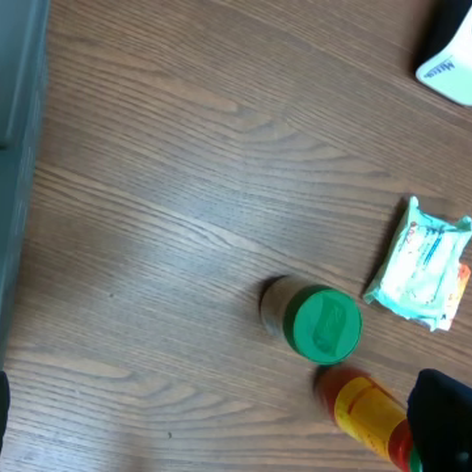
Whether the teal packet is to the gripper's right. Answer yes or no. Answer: yes
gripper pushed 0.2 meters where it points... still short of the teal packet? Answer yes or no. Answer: yes
